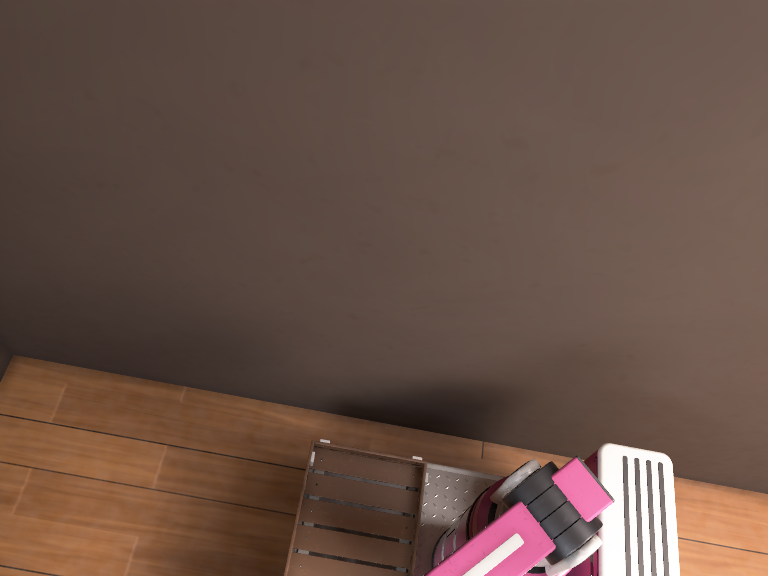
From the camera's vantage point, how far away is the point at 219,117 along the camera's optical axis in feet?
3.910

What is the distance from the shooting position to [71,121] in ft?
4.125

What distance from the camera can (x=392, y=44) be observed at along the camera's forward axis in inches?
39.73

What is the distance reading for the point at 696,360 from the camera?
65.30 inches

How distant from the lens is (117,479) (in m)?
2.133

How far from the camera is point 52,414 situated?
2208mm

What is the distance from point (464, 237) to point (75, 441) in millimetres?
1487

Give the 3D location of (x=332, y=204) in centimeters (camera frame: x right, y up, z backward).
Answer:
(-9.9, 16.1, -135.2)

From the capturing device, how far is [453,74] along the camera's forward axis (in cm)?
103.9

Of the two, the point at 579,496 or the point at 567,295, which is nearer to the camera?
the point at 579,496

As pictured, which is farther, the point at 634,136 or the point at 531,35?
the point at 634,136

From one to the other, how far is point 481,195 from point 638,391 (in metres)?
0.879

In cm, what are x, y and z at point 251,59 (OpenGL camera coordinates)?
(-20.3, 35.0, -107.2)

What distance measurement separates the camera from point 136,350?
210.8 centimetres

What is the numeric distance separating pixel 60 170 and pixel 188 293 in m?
0.463

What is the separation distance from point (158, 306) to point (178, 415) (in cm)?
55.8

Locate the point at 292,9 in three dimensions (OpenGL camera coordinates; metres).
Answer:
(-0.128, 0.391, -0.983)

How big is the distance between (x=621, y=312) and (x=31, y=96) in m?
1.234

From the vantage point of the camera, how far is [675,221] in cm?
124.6

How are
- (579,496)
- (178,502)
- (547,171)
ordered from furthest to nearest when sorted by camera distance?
1. (178,502)
2. (579,496)
3. (547,171)

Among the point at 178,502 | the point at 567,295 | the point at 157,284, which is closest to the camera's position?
the point at 567,295

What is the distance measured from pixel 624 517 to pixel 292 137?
1.083 m

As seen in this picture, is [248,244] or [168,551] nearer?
[248,244]
